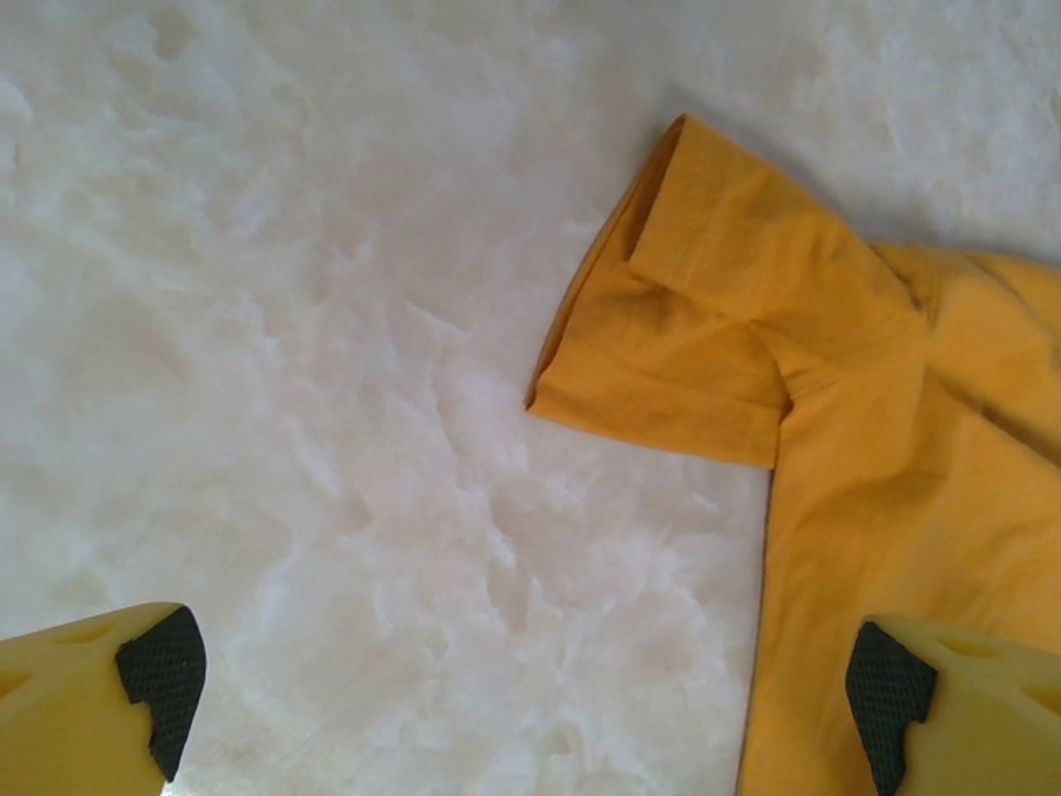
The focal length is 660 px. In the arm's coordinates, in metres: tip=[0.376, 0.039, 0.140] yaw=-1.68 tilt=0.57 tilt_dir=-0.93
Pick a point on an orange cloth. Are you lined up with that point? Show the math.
Orange cloth: pixel (731, 327)
Going straight down, the gripper lands at: (357, 482)
Offset right in the picture ~ 0.139 m
Offset up in the picture ~ 0.051 m
Picture right, in the arm's axes = (cos(yaw), sin(yaw)) = (cos(-1.68), sin(-1.68)) = (-0.109, -0.994)
Picture up, in the arm's axes = (-sin(yaw), cos(yaw)) = (0.994, -0.109)
Move = offset right * picture right + offset up * picture up = 0.139 * (-0.109, -0.994) + 0.051 * (0.994, -0.109) = (0.036, -0.144) m
New position = tip + move = (0.376, 0.039) + (0.036, -0.144) = (0.412, -0.105) m
Length of the move = sqrt(0.036**2 + (-0.144)**2) = 0.148 m
Lined up (within 0.02 m)? 0.148 >= 0.02, so no
